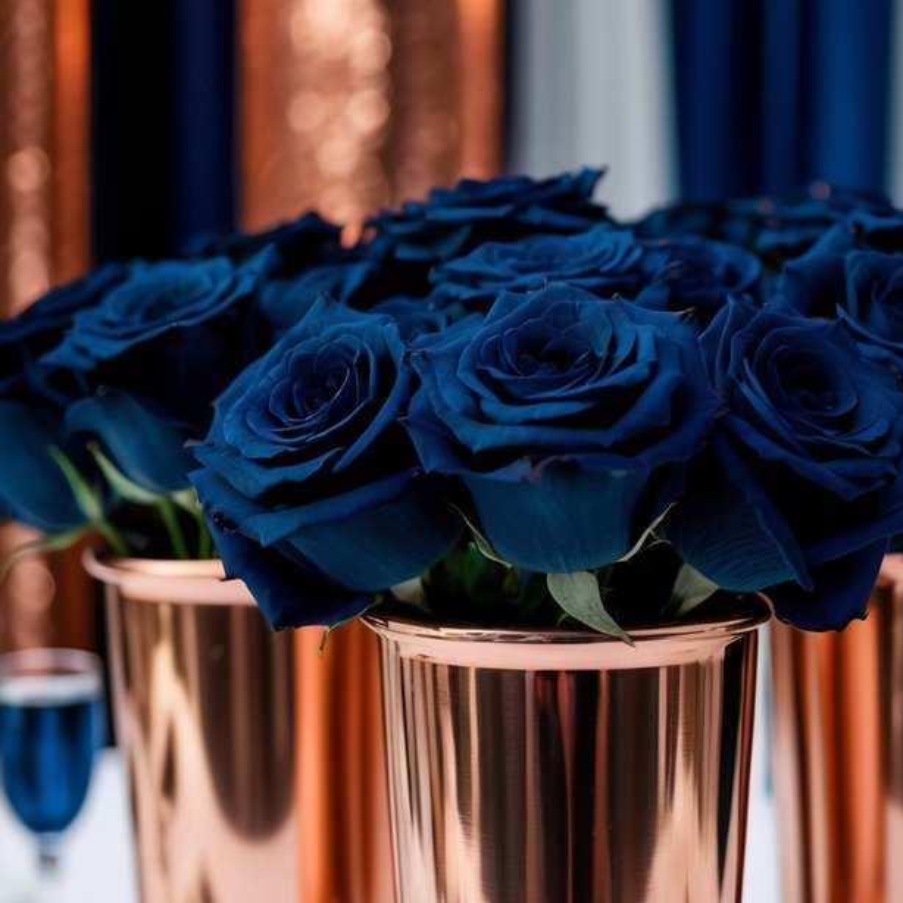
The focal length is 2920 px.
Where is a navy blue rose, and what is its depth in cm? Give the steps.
Position in the image: (321, 471)
Edge pixels: (316, 621), (324, 300)
Size in pixels = √((324 - 316)² + (621 - 300)²) = 321 px
True size ≈ 8.3 cm
Distance = focal length · true size / size in pixels = 2920 · 8.3 / 321 = 75.5 cm
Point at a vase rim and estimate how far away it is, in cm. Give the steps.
Position in the image: (569, 641)
Edge pixels: (369, 627), (769, 616)
Size in pixels = √((769 - 369)² + (627 - 616)²) = 400 px
True size ≈ 10.5 cm
Distance = focal length · true size / size in pixels = 2920 · 10.5 / 400 = 76.7 cm
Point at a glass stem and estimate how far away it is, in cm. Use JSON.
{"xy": [50, 891], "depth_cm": 112.1}
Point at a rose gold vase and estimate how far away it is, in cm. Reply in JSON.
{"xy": [256, 886], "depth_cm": 90.1}
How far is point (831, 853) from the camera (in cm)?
91.3
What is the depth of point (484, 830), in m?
0.78
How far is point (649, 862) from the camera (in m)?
0.78
